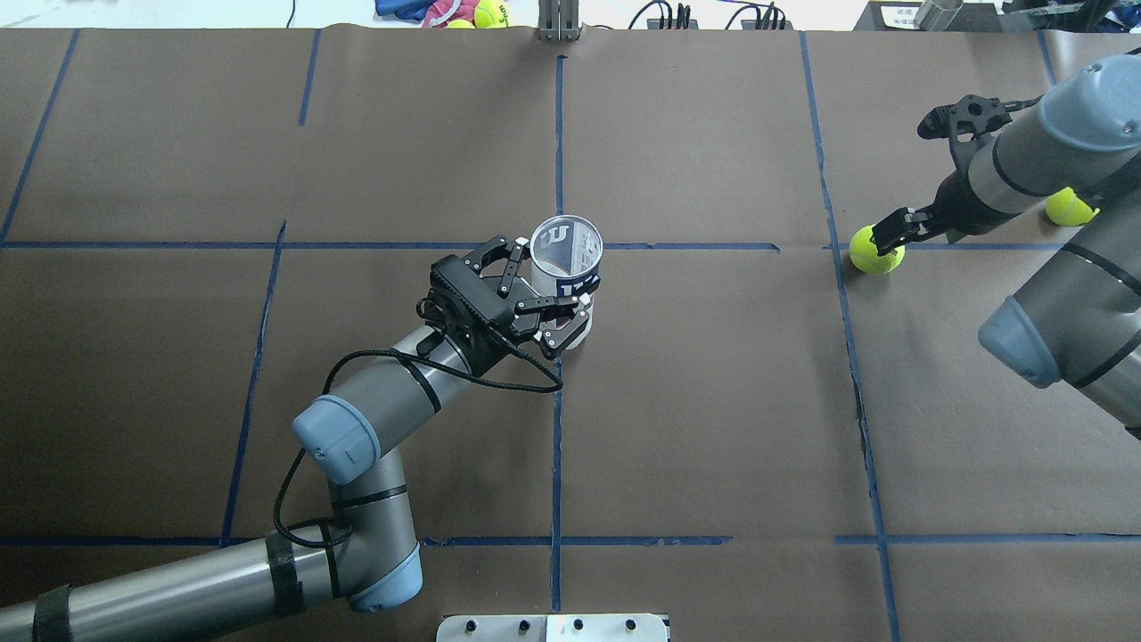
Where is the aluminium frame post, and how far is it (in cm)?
(558, 20), 99.2 cm
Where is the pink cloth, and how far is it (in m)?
(436, 11), 1.167 m
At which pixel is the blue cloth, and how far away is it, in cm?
(415, 10), 117.3 cm
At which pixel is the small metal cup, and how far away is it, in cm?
(931, 12), 107.3 cm
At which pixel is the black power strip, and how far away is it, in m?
(656, 16), 1.149 m
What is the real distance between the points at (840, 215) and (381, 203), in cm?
68.0
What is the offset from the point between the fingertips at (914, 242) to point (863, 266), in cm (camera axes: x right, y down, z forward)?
-2.9, 2.4, 7.5
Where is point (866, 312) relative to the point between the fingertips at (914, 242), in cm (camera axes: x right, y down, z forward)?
-2.7, 8.8, 7.1
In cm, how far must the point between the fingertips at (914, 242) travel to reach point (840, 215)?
14.7
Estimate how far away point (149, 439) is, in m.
0.792
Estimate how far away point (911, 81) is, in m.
1.011
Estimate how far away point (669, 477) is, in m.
0.784
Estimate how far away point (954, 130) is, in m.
0.645
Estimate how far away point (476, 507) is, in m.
0.768
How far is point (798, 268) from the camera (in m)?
0.893
